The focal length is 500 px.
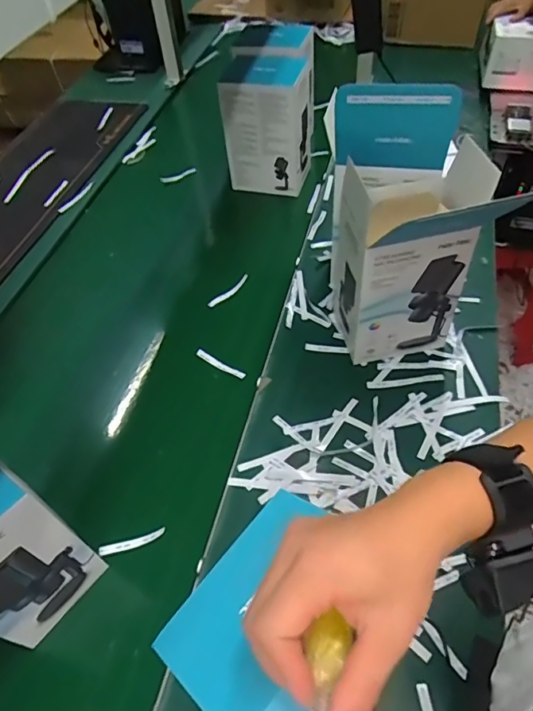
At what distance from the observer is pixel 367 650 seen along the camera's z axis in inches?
10.10

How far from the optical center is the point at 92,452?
86.7 cm

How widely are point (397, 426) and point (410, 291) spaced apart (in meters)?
0.189

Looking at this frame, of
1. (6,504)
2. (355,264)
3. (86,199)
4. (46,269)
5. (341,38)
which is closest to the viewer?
(6,504)

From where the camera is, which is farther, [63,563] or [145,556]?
[145,556]

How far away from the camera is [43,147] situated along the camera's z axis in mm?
1219

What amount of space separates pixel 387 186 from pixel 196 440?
50.0 cm

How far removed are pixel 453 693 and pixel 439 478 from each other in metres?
0.339

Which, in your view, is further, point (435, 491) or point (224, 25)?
point (224, 25)

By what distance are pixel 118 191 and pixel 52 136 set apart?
0.880 ft

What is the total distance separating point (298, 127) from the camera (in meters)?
0.964

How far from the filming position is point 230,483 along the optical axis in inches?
26.28

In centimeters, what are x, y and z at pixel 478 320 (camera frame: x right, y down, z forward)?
(34.9, -5.8, 81.9)

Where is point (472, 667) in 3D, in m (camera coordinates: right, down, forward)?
(0.215, 0.325, 0.517)

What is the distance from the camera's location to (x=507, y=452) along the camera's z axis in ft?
1.007

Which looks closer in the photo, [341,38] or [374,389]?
[374,389]

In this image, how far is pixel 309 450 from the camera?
682mm

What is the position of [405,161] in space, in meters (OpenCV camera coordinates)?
(0.187, -0.263, 0.672)

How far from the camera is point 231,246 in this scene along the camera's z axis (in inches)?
49.62

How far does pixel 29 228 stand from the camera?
3.482 ft

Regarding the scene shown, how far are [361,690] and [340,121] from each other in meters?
0.606

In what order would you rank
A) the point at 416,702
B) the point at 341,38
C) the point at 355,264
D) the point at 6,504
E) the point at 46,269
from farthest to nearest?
the point at 341,38 → the point at 46,269 → the point at 355,264 → the point at 416,702 → the point at 6,504

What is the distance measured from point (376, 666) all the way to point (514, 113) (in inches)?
46.01
